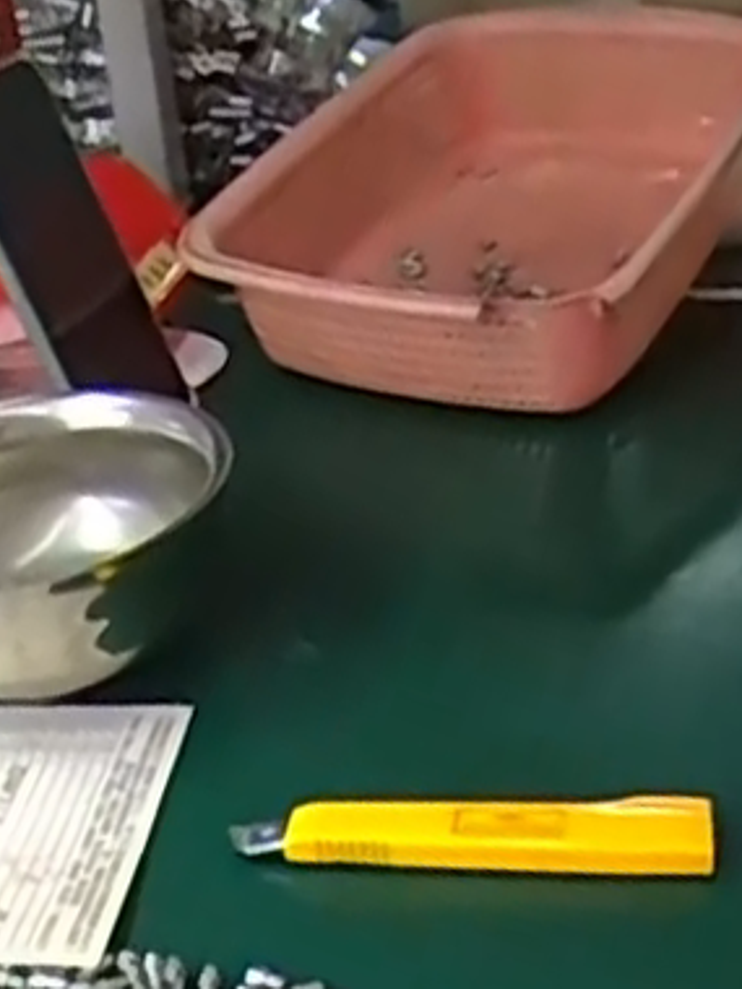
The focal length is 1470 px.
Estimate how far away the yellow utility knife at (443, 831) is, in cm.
39.7
